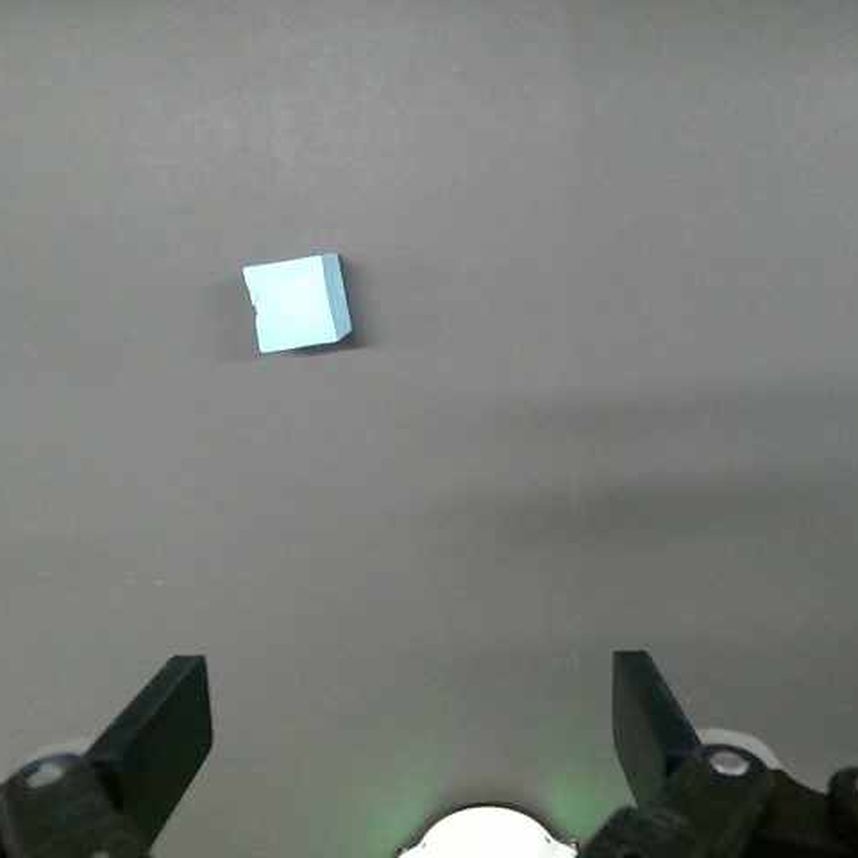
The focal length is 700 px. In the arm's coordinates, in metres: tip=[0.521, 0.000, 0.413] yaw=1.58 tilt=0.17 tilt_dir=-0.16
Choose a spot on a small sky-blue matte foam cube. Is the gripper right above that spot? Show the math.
Small sky-blue matte foam cube: pixel (299, 294)
Going straight down, the gripper lands at: (459, 382)
Offset right in the image: about -0.110 m
Offset up in the image: about 0.077 m
Image right, in the arm's axes = (cos(yaw), sin(yaw)) = (cos(1.58), sin(1.58)) = (-0.009, 1.000)
Image up, in the arm's axes = (-sin(yaw), cos(yaw)) = (-1.000, -0.009)
Move = offset right * image right + offset up * image up = -0.110 * (-0.009, 1.000) + 0.077 * (-1.000, -0.009) = (-0.076, -0.111) m
New position = tip + move = (0.521, 0.000) + (-0.076, -0.111) = (0.445, -0.111) m
Distance to move = sqrt((-0.076)^2 + (-0.111)^2) = 0.135 m
Lined up (within 0.02 m)? 0.135 >= 0.02, so no
